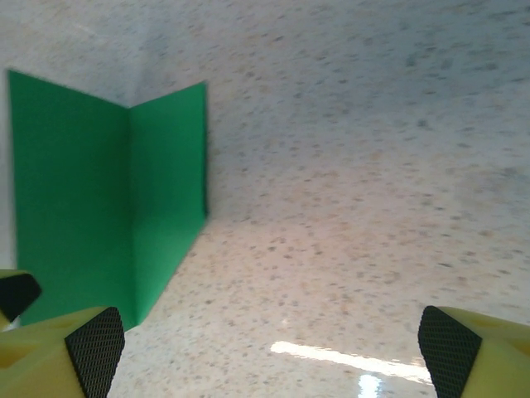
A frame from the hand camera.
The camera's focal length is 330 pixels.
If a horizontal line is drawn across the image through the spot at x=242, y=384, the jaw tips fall above it.
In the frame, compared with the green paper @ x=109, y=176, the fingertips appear lower.
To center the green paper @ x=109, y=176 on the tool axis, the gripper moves 12.9 centimetres left and 2.5 centimetres down.
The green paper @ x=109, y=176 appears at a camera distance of 26.2 centimetres.
